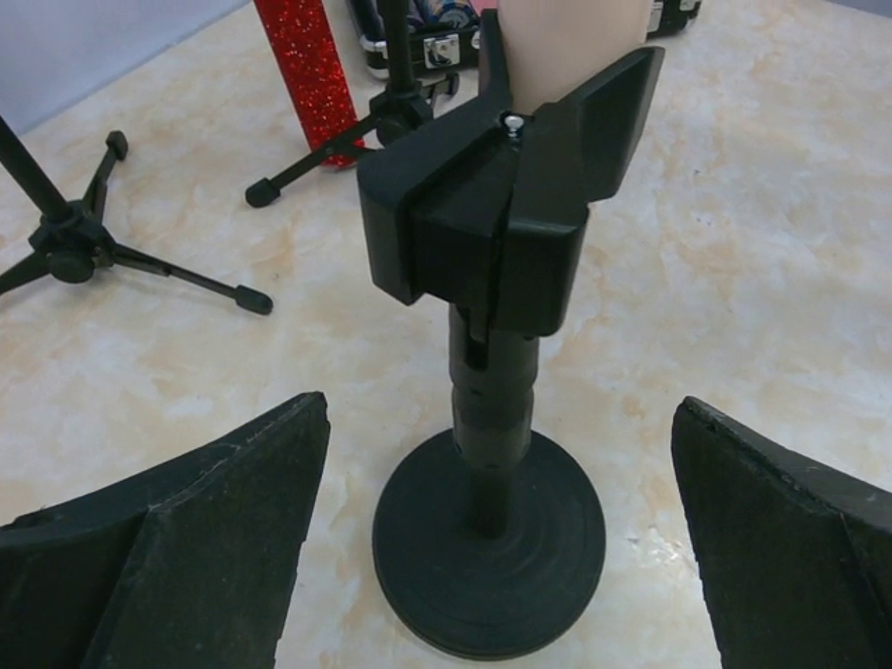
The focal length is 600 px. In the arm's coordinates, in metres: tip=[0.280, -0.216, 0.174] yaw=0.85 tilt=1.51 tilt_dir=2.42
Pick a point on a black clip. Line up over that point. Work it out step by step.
Black clip: pixel (495, 225)
Going straight down, the gripper lands at: (493, 412)
Gap right in the picture ≈ 0.002 m
Gap up in the picture ≈ -0.002 m
Picture right, in the arm's axes = (cos(yaw), sin(yaw)) = (cos(0.85), sin(0.85)) = (0.660, 0.751)
Picture up, in the arm's axes = (-sin(yaw), cos(yaw)) = (-0.751, 0.660)
Move = gap right × picture right + gap up × picture up = 0.002 × (0.660, 0.751) + (-0.002) × (-0.751, 0.660) = (0.003, 0.000) m
New position = tip + move = (0.280, -0.216) + (0.003, 0.000) = (0.283, -0.216) m
Distance to move = √(0.003² + 0.000²) = 0.003 m
Lined up before the move (within 0.02 m)? 0.003 < 0.02, so yes
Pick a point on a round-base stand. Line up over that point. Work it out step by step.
Round-base stand: pixel (489, 551)
Going straight down, the gripper lands at: (493, 412)
Gap right in the picture ≈ -0.005 m
Gap up in the picture ≈ 0.010 m (as if seen from straight overhead; perspective puts the point's pixel below the landing spot)
Picture right, in the arm's axes = (cos(yaw), sin(yaw)) = (cos(0.85), sin(0.85)) = (0.660, 0.751)
Picture up, in the arm's axes = (-sin(yaw), cos(yaw)) = (-0.751, 0.660)
Move = gap right × picture right + gap up × picture up = -0.005 × (0.660, 0.751) + 0.010 × (-0.751, 0.660) = (-0.011, 0.003) m
New position = tip + move = (0.280, -0.216) + (-0.011, 0.003) = (0.269, -0.213) m
Distance to move = √((-0.011)² + 0.003²) = 0.011 m
Lined up before the move (within 0.02 m)? 0.011 < 0.02, so yes
